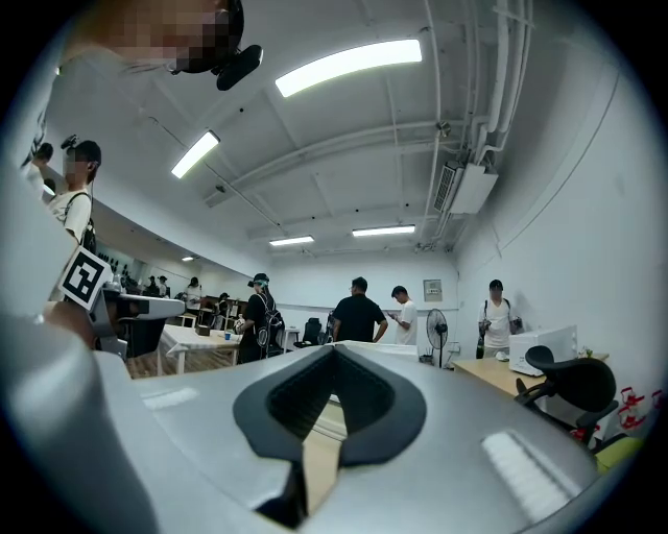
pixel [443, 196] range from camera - 2.05 metres
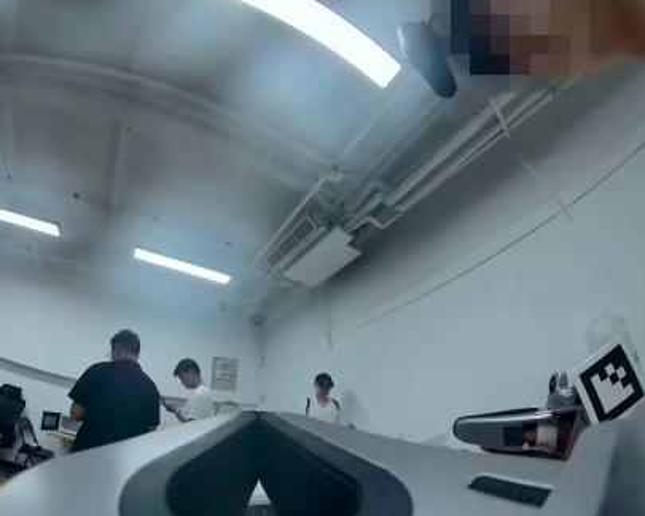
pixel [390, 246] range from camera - 2.89 metres
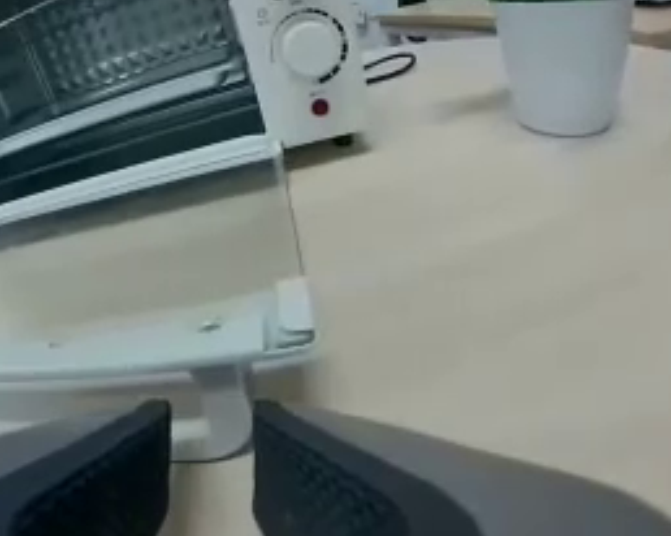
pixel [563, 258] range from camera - 0.19 metres
